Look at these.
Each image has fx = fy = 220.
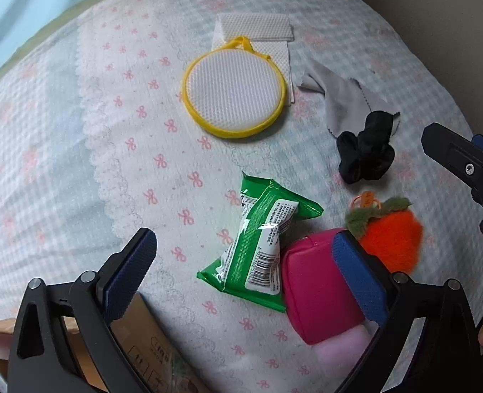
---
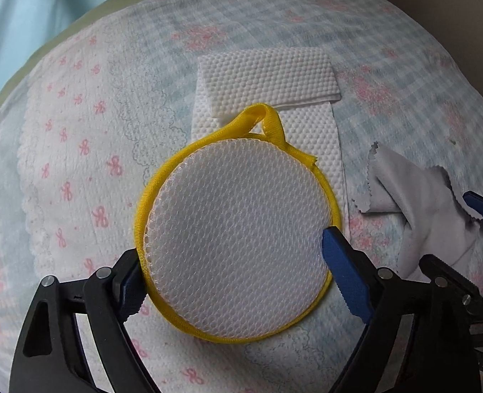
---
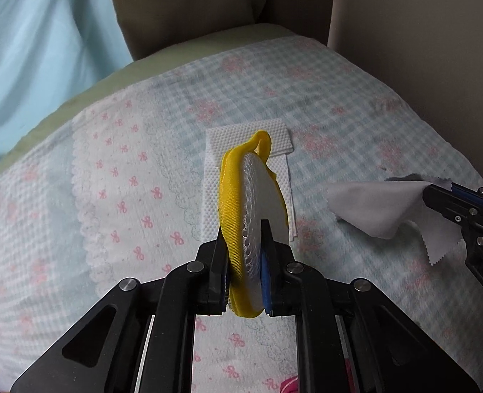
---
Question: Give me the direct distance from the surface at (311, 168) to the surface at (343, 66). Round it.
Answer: Around 24cm, point to point.

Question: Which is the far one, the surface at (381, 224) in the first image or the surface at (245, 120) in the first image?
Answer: That would be the surface at (245, 120) in the first image.

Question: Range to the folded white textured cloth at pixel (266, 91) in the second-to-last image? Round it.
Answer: Looks like 13cm.

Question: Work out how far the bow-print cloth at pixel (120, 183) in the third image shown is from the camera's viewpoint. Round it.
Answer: 26cm.

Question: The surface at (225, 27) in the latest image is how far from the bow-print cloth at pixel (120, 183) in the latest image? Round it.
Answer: It's about 46cm.

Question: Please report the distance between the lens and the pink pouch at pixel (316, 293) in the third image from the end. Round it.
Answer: 16cm.

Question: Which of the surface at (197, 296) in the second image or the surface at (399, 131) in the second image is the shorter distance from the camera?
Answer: Going with the surface at (197, 296) in the second image.

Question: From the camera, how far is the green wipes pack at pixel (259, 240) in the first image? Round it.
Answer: 16cm.

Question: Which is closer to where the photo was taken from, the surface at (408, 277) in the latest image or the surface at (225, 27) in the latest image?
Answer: The surface at (408, 277) in the latest image is closest.

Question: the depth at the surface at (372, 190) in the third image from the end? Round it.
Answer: That's 21cm.

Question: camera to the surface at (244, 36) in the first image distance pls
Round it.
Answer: Around 20cm.

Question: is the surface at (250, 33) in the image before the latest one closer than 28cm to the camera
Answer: yes

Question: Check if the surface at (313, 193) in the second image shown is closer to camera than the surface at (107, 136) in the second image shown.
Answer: yes

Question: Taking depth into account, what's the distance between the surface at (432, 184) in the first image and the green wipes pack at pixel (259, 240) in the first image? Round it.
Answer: 25cm or so.

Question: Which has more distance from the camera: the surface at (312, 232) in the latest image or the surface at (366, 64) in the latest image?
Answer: The surface at (366, 64) in the latest image sits farther back.

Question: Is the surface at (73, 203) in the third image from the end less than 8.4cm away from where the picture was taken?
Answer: no

